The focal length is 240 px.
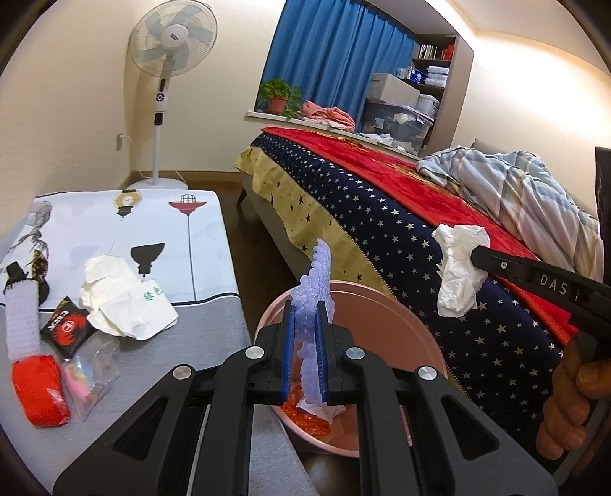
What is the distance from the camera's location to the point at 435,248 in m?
0.292

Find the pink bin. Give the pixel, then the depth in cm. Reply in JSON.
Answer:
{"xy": [404, 327], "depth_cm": 32.3}

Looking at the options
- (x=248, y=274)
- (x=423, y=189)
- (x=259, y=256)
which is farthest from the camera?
(x=259, y=256)

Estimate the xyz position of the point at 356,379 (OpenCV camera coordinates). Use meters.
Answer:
(0.017, 0.044, 0.069)

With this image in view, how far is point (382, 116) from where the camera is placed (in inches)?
79.43

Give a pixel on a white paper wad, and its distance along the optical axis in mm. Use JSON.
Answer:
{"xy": [122, 301], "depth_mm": 180}

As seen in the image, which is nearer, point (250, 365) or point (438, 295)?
point (250, 365)

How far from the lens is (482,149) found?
1.573 m

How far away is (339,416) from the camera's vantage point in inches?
15.63

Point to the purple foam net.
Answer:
(316, 289)

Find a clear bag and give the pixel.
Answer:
(89, 375)

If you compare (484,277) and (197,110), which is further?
(197,110)

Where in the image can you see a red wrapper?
(38,393)

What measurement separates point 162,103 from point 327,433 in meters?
1.430

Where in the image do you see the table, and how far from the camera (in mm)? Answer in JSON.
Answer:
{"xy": [190, 343], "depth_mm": 199}

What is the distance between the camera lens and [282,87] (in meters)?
1.447

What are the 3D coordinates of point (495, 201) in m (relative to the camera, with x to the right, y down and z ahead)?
(0.574, -0.145, 0.532)

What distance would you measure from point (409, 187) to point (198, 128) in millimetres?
1321

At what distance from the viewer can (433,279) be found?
289 millimetres

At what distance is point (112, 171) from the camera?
828 millimetres

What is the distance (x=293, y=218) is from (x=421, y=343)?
45.2 centimetres

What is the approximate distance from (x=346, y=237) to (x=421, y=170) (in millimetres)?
637

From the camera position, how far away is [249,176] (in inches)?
41.25
